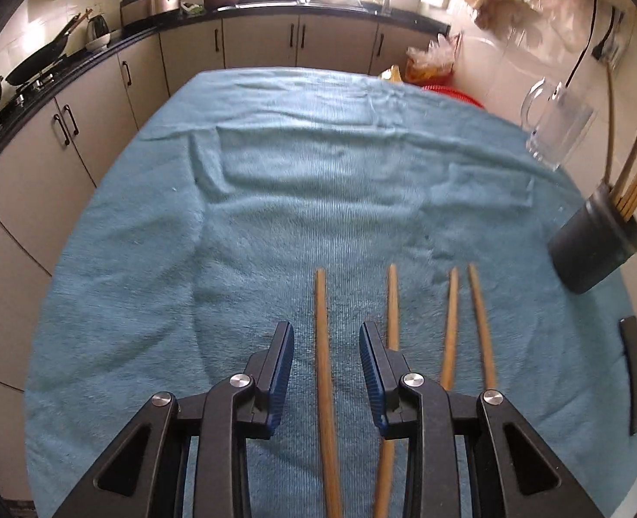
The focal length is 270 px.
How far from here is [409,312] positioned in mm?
157

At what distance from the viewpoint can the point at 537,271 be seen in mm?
188

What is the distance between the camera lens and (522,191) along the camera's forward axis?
0.251 metres

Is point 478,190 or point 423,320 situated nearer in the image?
point 423,320

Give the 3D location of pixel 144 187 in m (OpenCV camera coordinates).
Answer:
(-0.154, -0.063, 0.193)

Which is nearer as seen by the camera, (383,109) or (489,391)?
(489,391)

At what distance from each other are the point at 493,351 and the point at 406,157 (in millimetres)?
197

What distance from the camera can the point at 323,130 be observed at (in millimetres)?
255

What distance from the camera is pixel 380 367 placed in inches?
3.29

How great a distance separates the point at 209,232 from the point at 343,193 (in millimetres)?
106

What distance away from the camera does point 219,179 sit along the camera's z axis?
0.203 meters

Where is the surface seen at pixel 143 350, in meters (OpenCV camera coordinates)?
(-0.103, 0.054, 0.126)

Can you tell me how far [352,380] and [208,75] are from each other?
18.63 inches

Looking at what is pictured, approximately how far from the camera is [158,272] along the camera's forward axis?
0.504 ft

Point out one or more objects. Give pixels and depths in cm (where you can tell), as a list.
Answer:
- blue cloth (286, 189): 20.2 cm
- glass mug (554, 126)

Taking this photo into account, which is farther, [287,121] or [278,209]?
[287,121]

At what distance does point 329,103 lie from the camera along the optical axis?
295 millimetres

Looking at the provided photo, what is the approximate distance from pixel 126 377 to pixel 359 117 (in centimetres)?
33.1
